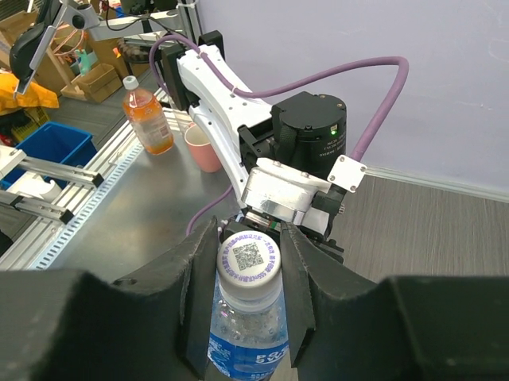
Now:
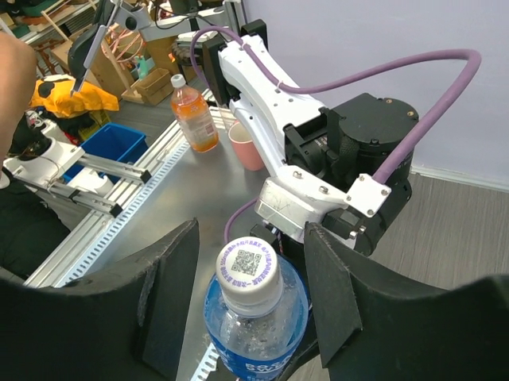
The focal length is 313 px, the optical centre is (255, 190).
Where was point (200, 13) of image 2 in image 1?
[152, 15]
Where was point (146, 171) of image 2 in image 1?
[98, 175]
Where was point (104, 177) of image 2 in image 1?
[51, 182]
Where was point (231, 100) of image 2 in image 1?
[191, 106]
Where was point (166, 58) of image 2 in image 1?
[111, 53]
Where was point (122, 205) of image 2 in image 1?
[72, 210]
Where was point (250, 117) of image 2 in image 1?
[209, 123]
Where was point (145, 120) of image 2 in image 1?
[89, 118]
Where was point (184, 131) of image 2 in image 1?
[138, 133]
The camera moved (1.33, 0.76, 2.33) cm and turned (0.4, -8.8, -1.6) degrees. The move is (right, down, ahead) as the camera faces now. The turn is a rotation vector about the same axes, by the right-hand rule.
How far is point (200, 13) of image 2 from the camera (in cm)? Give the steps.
In image 1: (152, 15)
Lens distortion: small
Corrected for the turn = (152, 15) rotated by (-0.4, 8.8, 1.6) degrees = (208, 22)
Parallax in y = 22 - 13 = 9 px, too small to triangulate
Depth by eye ≈ 66.9 cm
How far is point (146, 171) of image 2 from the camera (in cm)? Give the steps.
In image 1: (98, 175)
Lens distortion: small
Corrected for the turn = (98, 175) rotated by (-0.4, 8.8, 1.6) degrees = (155, 175)
Parallax in x = 155 - 146 = 9 px, too small to triangulate
Depth by eye ≈ 81.0 cm
